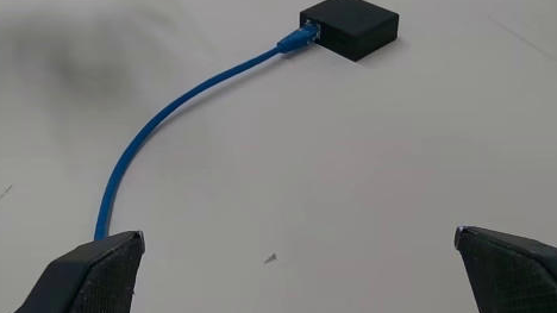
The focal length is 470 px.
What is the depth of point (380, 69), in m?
0.298
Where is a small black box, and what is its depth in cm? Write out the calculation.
Location: (356, 26)
Edges: (305, 10), (389, 42)
Span in the image = sqrt((389 - 305)**2 + (42 - 10)**2) = 90 px
Actual span ~ 6.1 cm
Depth = focal length * actual span / span in the image = 470 * 6.1 / 90 = 31.9 cm
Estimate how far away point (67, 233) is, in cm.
22.8
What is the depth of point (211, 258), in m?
0.212
